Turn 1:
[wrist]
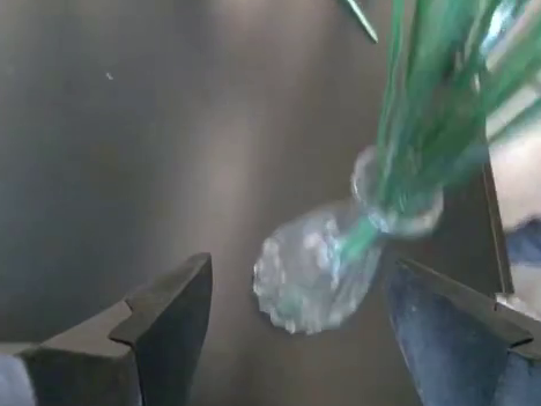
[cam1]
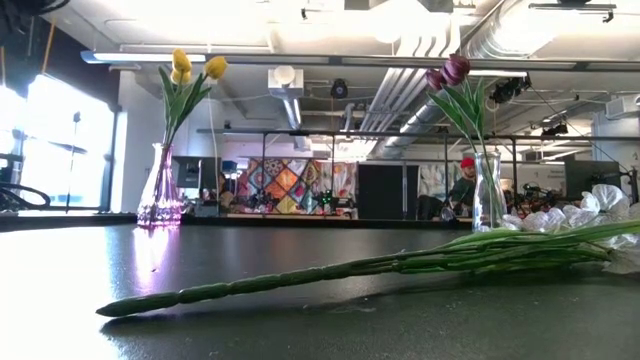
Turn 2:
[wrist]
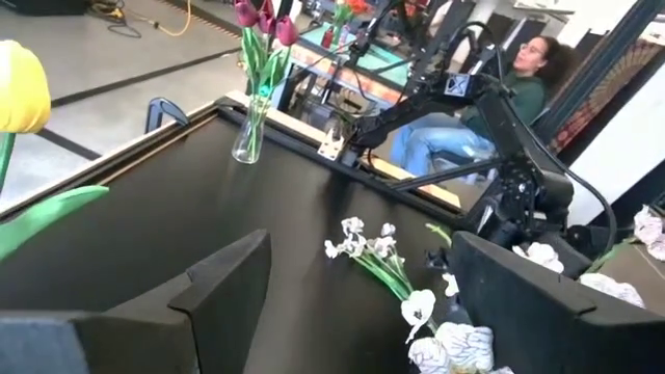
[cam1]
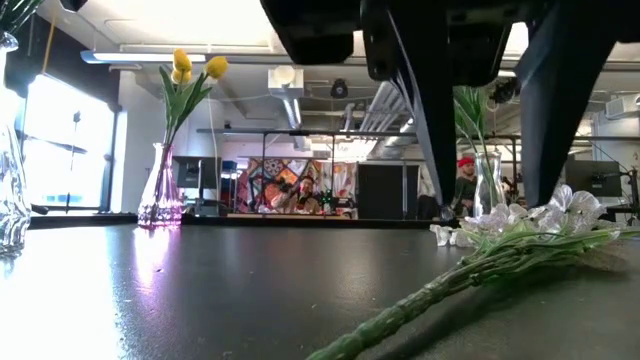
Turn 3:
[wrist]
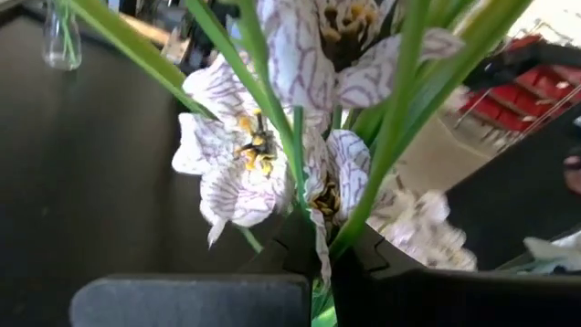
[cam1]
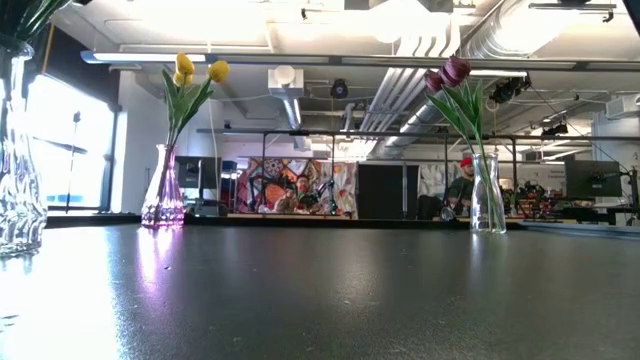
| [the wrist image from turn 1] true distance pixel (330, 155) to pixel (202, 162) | 105 millimeters |
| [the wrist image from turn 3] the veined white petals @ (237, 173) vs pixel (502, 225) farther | pixel (502, 225) |
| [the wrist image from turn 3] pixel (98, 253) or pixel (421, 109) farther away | pixel (98, 253) |
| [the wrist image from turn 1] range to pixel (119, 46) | 316 millimeters |
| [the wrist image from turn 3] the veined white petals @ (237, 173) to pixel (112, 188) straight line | 406 millimeters |
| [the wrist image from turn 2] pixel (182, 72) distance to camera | 3042 millimeters |
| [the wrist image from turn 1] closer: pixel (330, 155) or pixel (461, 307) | pixel (461, 307) |
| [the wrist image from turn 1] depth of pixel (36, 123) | 273 millimeters |
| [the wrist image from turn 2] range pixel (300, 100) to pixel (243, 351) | 2922 millimeters |
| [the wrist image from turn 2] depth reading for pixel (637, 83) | 2564 millimeters |
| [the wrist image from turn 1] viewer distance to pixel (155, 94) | 304 millimeters |
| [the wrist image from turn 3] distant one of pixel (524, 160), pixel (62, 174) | pixel (524, 160) |
